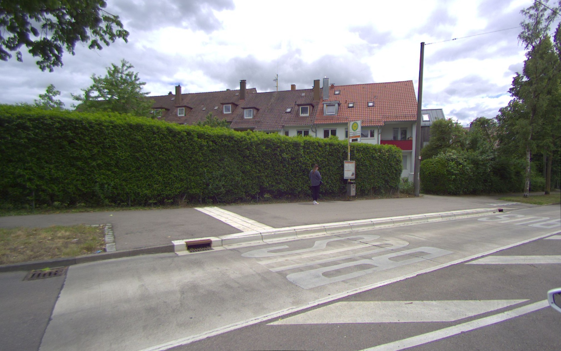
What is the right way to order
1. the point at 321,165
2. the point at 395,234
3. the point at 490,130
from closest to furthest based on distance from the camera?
the point at 395,234
the point at 321,165
the point at 490,130

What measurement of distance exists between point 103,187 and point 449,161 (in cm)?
2110

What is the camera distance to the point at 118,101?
17847 mm

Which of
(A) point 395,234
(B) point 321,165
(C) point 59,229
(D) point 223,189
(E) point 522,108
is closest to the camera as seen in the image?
(C) point 59,229

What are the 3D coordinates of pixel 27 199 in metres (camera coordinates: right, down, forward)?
(-7.60, 0.63, 8.57)

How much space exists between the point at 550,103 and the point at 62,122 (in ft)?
105

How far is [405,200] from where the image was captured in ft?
47.8

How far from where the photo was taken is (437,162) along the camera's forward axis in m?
20.8

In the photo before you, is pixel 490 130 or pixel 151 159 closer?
pixel 151 159

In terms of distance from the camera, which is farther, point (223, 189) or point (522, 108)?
point (522, 108)

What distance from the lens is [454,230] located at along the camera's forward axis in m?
8.03

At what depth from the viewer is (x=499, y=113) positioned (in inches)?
975

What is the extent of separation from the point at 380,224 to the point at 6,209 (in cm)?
1090

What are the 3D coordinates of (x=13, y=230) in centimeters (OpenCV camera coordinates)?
(-549, 103, 588)

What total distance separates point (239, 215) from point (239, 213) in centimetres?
36

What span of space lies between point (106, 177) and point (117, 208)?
105 centimetres

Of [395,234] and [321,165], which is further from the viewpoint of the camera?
[321,165]

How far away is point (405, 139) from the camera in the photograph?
28589 mm

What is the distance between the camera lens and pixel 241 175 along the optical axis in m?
12.0

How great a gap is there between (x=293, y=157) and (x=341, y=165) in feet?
10.4

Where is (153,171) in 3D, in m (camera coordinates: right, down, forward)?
(-4.56, -0.20, 10.17)

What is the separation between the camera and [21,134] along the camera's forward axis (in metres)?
8.17

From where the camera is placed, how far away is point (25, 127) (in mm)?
8232
